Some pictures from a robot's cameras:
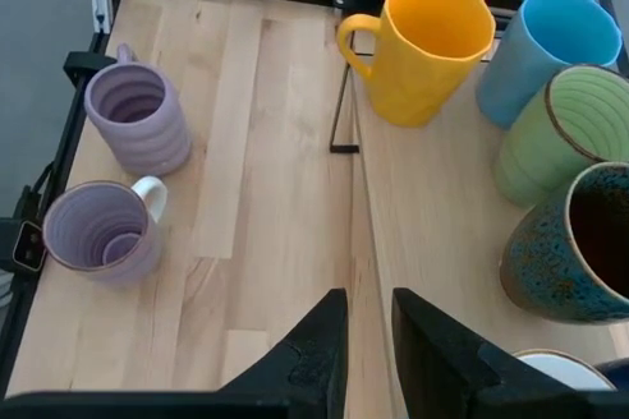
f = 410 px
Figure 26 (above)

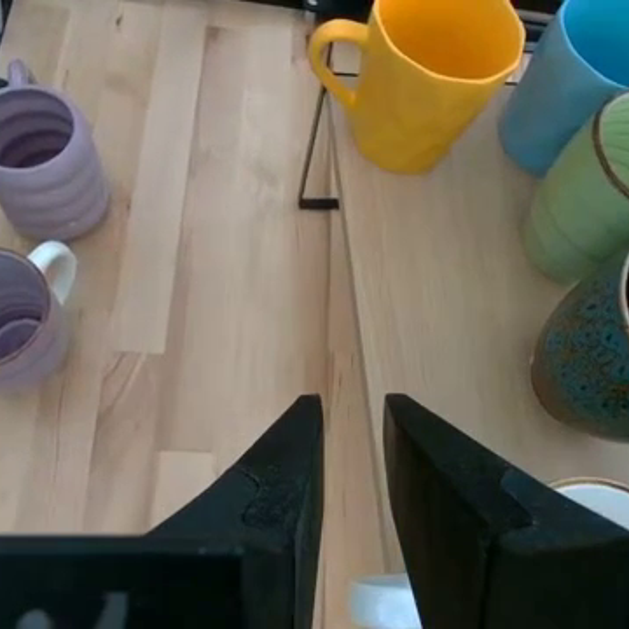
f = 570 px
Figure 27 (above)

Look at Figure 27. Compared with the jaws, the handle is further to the left in the image.
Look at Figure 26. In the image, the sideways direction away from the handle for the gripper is right.
